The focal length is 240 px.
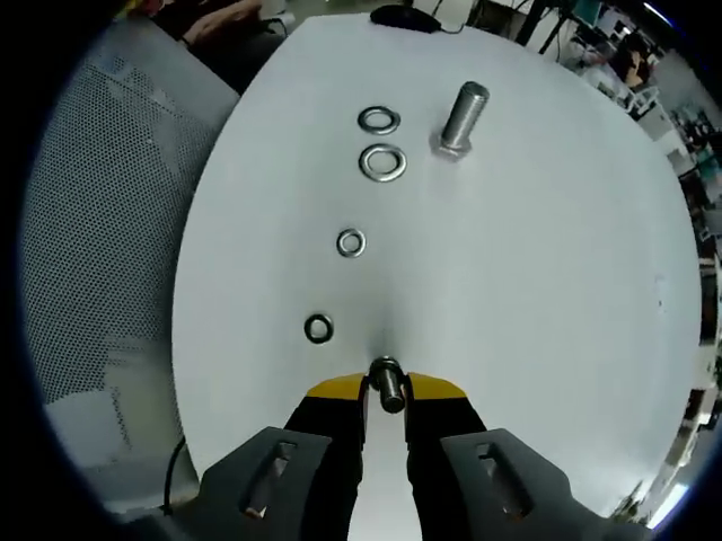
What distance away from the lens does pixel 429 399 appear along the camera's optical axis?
3.16 inches

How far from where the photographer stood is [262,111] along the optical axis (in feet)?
0.59

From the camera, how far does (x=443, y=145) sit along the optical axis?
16.2cm

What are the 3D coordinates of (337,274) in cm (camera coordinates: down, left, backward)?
(0.3, 2.6, -15.3)

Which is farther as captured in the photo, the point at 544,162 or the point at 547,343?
the point at 544,162

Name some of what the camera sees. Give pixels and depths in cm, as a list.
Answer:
- small threaded stud (387, 383): 11.0 cm
- large washer (384, 162): 16.8 cm
- white table (542, 293): 15.4 cm
- large bolt (460, 114): 12.8 cm
- dark small washer (318, 328): 14.6 cm

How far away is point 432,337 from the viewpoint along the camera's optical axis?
0.482 ft

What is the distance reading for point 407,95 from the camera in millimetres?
185

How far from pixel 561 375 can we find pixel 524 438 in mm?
62

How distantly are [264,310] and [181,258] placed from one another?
0.10m

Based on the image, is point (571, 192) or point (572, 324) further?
point (571, 192)

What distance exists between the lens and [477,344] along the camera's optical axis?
0.480 feet

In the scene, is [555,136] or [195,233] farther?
[555,136]

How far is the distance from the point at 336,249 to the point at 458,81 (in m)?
0.23

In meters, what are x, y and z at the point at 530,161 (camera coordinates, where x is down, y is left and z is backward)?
(-0.102, -0.146, -0.176)

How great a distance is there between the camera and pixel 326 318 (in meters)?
0.15

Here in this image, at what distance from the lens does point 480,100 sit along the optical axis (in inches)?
4.32

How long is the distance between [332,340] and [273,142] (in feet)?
0.56
